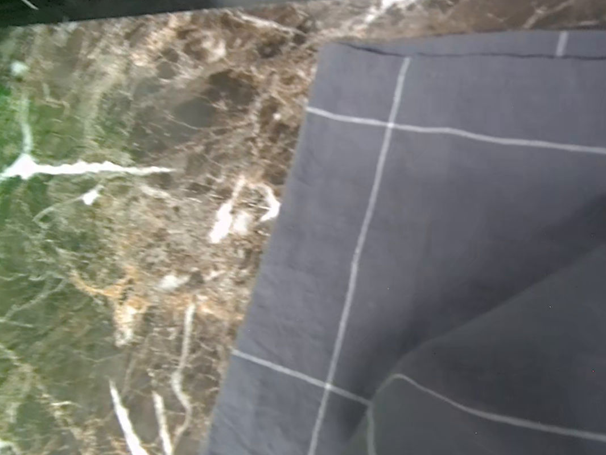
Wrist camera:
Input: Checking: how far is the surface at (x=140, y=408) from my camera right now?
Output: 5.9 inches, roughly.
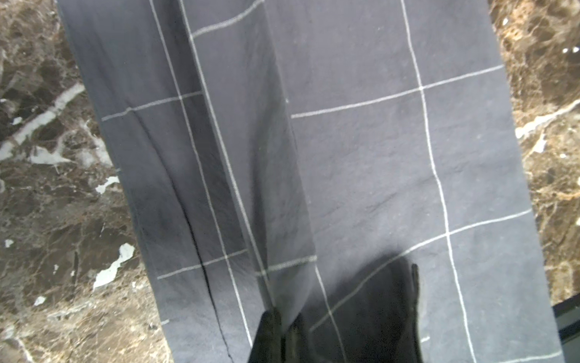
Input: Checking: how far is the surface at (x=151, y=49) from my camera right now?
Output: 5.4 inches, roughly.
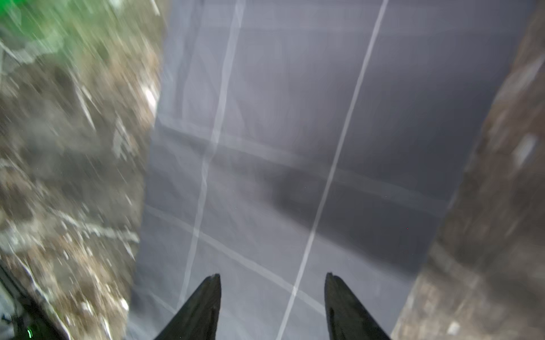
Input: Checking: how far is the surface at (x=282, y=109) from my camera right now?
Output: 5.4 inches, roughly.
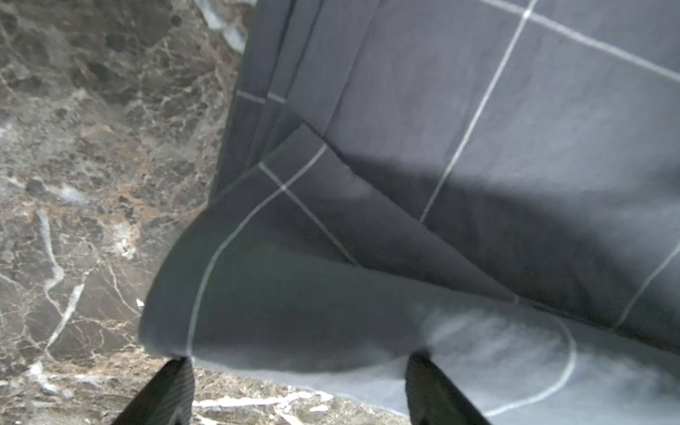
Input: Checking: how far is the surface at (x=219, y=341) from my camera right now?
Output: 3.1 inches, roughly.
